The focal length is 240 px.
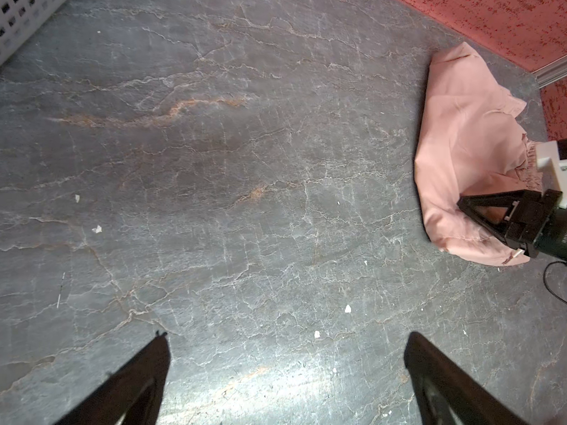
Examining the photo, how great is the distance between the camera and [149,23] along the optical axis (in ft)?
0.813

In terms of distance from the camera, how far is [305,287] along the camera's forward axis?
272mm

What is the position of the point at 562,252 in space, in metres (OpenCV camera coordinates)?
(0.328, 0.044, 0.275)

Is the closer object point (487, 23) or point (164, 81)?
point (164, 81)

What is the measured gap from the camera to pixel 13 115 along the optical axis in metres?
0.197

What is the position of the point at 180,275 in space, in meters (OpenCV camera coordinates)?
(-0.096, 0.055, 0.226)

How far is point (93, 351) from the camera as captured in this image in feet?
0.640

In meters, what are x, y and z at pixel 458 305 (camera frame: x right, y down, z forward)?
(0.269, 0.133, 0.364)

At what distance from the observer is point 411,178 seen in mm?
364

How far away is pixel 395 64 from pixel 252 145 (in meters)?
0.291

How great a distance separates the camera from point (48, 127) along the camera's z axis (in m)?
0.204

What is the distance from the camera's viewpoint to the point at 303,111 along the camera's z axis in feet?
1.002

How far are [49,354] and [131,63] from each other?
24.5 centimetres

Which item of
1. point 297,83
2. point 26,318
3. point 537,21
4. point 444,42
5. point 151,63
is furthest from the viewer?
point 537,21

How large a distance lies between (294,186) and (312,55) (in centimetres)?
17.8

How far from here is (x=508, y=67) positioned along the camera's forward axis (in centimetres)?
53.6

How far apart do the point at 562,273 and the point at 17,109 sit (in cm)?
88.4

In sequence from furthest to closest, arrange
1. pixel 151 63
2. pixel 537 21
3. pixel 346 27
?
pixel 537 21
pixel 346 27
pixel 151 63

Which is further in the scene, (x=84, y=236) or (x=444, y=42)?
(x=444, y=42)

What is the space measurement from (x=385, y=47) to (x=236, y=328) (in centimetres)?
44.0

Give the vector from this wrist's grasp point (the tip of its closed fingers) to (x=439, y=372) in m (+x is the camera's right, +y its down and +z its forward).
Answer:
(0.048, -0.004, -0.021)

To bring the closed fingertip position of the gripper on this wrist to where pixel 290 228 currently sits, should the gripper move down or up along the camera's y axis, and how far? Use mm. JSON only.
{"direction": "up", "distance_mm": 33}

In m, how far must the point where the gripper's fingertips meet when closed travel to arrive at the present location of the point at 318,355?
0.201

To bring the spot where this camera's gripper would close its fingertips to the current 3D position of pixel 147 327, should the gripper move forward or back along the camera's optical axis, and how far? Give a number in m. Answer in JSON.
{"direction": "forward", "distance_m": 0.116}

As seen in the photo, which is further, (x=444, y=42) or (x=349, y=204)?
(x=444, y=42)

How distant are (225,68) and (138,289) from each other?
9.17 inches

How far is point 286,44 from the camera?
12.23 inches
